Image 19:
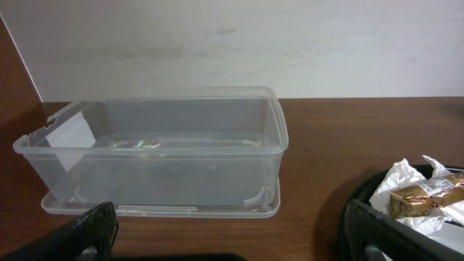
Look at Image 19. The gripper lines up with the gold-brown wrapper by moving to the right.
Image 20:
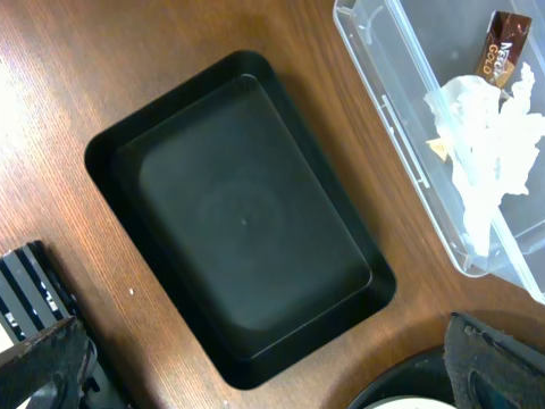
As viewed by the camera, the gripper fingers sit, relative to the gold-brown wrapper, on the left.
